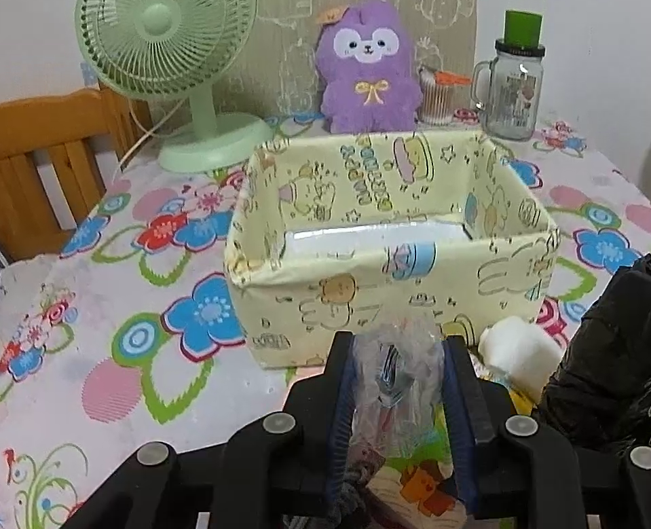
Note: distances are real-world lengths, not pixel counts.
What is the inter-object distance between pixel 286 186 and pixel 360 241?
81 millimetres

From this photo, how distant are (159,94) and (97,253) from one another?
0.654 feet

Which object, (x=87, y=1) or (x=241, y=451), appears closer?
(x=241, y=451)

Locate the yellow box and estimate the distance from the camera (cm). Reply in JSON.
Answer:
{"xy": [392, 286], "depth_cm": 23.2}

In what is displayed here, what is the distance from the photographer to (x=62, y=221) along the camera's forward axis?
0.795 m

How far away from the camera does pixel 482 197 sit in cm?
32.4

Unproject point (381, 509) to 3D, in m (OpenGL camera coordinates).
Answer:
(0.025, -0.133, -0.196)

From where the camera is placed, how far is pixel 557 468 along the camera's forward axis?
6.1 cm

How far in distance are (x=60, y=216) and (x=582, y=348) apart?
37.68 inches

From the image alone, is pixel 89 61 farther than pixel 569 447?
Yes

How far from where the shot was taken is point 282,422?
0.083m

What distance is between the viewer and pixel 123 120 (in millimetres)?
628

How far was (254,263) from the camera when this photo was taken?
0.222 meters

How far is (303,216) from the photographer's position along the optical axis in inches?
14.72

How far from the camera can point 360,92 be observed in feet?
1.710

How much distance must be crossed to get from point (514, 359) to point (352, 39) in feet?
1.600

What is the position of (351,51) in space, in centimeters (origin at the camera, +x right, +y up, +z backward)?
(2.7, 29.1, -52.0)

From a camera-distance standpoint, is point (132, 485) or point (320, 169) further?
point (320, 169)
